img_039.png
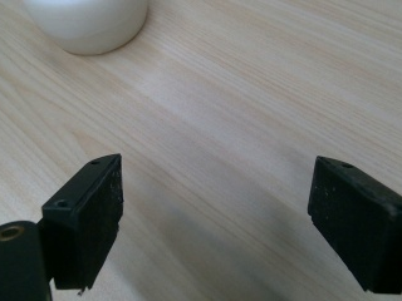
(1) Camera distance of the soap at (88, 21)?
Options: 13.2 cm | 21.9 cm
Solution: 13.2 cm
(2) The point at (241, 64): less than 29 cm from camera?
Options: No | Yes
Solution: Yes
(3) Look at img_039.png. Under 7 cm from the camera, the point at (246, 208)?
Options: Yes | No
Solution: No
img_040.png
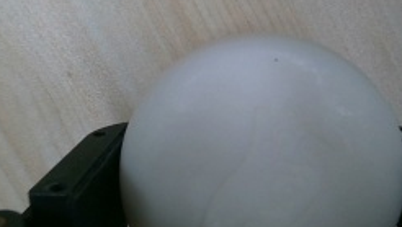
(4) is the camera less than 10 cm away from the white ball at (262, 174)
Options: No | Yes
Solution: Yes
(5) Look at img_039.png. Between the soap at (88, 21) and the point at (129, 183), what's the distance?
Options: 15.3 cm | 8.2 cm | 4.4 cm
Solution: 8.2 cm
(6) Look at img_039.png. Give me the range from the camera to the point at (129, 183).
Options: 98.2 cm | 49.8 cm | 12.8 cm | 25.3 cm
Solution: 12.8 cm
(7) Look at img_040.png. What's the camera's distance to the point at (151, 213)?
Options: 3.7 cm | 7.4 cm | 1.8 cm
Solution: 7.4 cm
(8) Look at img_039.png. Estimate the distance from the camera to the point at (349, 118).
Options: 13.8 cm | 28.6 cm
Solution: 13.8 cm
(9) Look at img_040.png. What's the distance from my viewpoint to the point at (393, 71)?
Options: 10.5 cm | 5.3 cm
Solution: 10.5 cm
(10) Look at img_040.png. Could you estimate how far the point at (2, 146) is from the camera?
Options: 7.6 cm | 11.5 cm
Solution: 11.5 cm
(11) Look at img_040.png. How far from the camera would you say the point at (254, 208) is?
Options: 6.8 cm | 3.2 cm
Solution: 6.8 cm
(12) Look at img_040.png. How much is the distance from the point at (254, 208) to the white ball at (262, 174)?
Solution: 0.7 cm
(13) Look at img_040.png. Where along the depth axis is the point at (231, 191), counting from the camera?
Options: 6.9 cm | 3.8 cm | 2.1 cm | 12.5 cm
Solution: 6.9 cm
